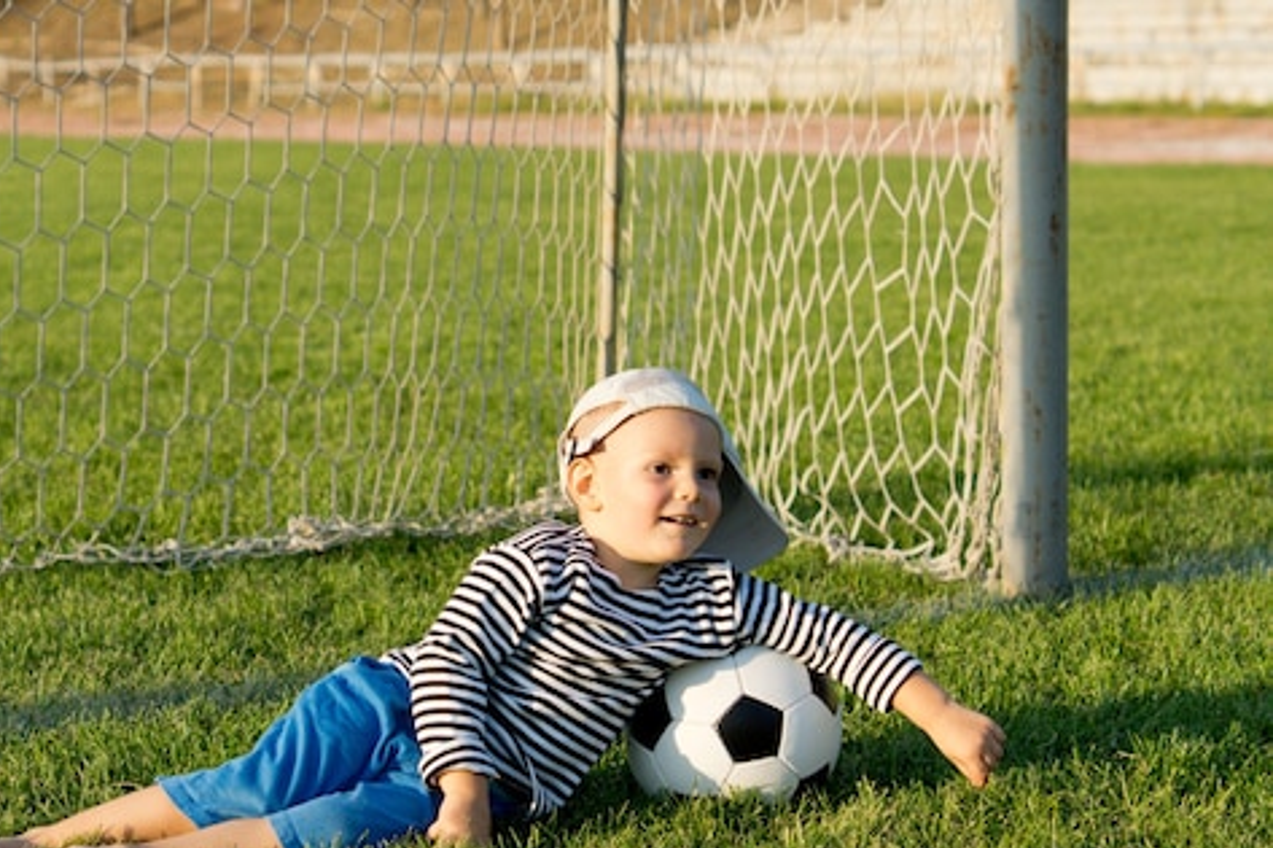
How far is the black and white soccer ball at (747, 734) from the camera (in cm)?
312.9
